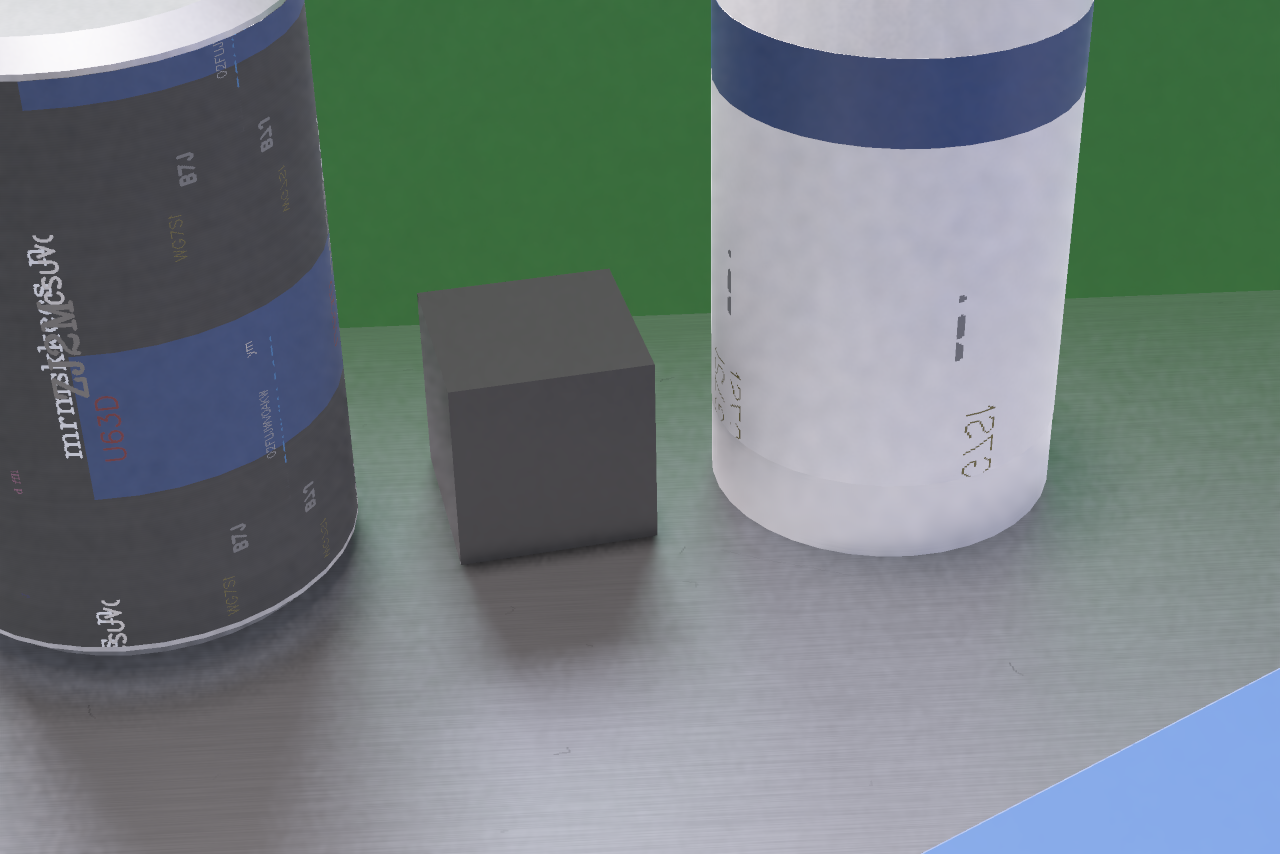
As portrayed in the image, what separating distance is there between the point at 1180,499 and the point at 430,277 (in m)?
0.411

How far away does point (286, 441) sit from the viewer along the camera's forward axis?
354 millimetres

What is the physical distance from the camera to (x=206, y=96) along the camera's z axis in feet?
1.036

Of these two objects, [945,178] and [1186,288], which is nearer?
[945,178]

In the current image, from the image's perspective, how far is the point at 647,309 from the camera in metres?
0.774

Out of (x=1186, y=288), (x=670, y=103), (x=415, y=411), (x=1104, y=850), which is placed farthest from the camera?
(x=1186, y=288)

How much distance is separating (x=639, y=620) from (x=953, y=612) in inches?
2.10

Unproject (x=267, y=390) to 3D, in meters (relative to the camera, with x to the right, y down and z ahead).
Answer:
(-0.059, -0.006, 0.346)

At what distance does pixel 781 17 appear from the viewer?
337 millimetres

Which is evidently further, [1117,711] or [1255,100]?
[1255,100]

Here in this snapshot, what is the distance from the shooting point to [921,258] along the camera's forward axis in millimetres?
350

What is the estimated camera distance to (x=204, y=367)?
335 millimetres

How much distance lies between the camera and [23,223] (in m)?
0.315

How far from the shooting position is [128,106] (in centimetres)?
30.9

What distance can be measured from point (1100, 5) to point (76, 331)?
479 millimetres

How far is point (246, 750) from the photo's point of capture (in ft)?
1.121

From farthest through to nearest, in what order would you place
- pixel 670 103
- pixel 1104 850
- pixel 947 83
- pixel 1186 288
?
pixel 1186 288 > pixel 670 103 > pixel 947 83 > pixel 1104 850

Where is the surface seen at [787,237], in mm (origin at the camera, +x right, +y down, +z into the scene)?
(24, -31, 356)

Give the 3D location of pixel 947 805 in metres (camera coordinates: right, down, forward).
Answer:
(0.047, 0.057, 0.328)

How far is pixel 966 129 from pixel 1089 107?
41.9 centimetres

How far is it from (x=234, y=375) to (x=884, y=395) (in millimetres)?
108

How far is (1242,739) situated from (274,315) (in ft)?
0.524

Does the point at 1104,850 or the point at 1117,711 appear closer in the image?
the point at 1104,850
